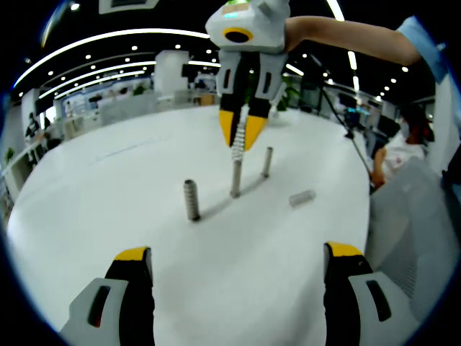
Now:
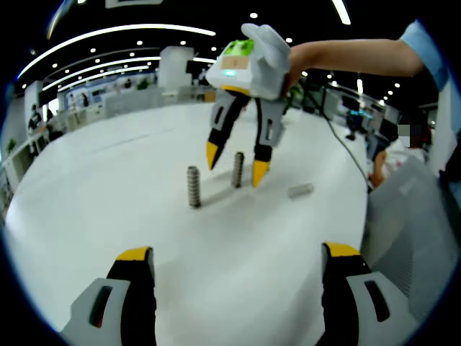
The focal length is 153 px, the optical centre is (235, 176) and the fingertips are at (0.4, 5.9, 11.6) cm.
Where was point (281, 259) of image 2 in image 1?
[282, 268]
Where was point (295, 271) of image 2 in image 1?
[296, 277]
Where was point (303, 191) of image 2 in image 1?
[304, 198]
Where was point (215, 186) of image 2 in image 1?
[213, 197]
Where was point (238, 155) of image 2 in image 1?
[236, 163]
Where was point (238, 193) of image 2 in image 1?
[238, 202]
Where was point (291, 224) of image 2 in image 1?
[292, 233]
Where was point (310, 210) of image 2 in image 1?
[312, 217]
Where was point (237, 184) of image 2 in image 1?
[236, 193]
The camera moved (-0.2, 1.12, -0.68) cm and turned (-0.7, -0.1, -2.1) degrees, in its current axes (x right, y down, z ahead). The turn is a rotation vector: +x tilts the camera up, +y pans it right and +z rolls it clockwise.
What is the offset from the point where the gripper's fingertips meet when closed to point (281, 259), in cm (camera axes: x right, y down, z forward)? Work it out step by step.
In image 1: (282, 268)
Lens distortion: too large to triangulate
Depth by eye ≈ 14.3 cm
Right of the camera ≈ 5.0 cm
Down from the camera ≈ 9.0 cm
Offset = (right, down, depth) - fingertips = (5.0, 9.0, 14.3) - (0.4, 5.9, 11.6) = (4.6, 3.1, 2.7) cm
Between the fingers? no
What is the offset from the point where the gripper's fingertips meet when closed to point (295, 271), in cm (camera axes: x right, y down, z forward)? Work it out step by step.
In image 1: (296, 277)
Lens distortion: too large to triangulate
Depth by eye ≈ 13.0 cm
Right of the camera ≈ 6.4 cm
Down from the camera ≈ 10.0 cm
Offset = (right, down, depth) - fingertips = (6.4, 10.0, 13.0) - (0.4, 5.9, 11.6) = (6.0, 4.1, 1.4) cm
Between the fingers? no
